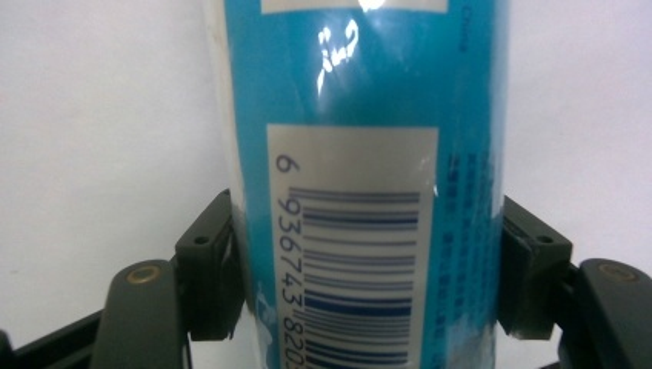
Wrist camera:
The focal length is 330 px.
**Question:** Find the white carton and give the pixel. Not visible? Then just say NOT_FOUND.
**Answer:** NOT_FOUND

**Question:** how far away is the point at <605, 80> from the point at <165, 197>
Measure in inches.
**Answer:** Estimated: 6.4 inches.

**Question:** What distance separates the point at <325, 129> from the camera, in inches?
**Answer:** Roughly 2.0 inches.

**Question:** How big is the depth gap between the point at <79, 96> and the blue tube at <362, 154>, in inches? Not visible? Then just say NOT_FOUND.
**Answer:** by 1.9 inches

